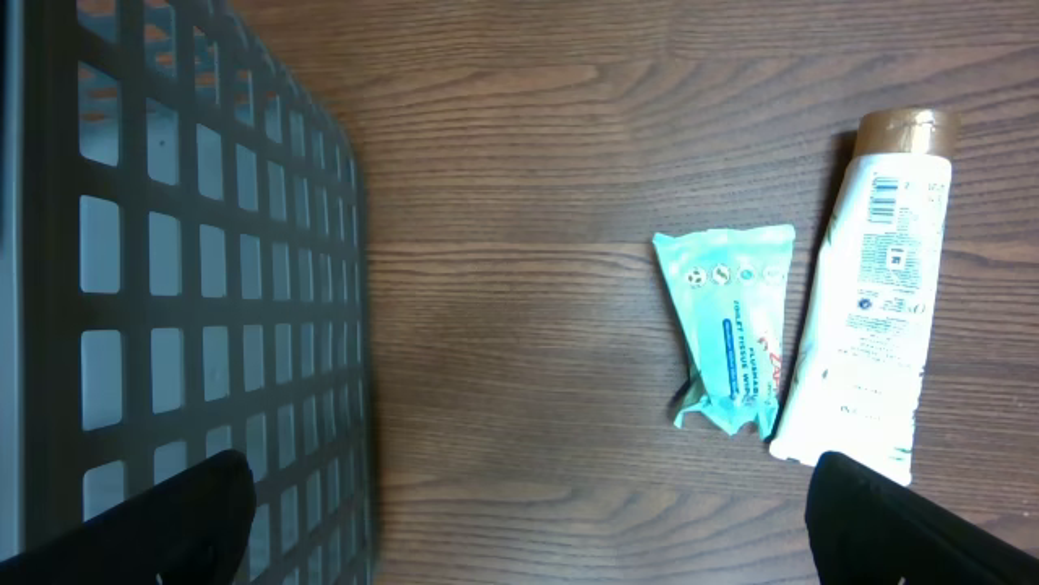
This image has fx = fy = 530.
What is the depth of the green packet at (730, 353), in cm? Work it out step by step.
Real size ≈ 12.1 cm
Edges: (723, 230), (736, 431)
Size in pixels = √((736 − 723)² + (431 − 230)²) = 201 px
Depth = focal length × real size / size in pixels = 530 × 12.1 / 201 = 31.9 cm
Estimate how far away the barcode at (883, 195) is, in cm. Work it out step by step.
Real size ≈ 2.5 cm
Edges: (880, 223), (885, 178)
Size in pixels = √((885 − 880)² + (223 − 178)²) = 45 px
Depth = focal length × real size / size in pixels = 530 × 2.5 / 45 = 29.4 cm
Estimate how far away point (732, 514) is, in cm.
33.8
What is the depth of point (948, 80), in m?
0.326
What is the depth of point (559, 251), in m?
0.359
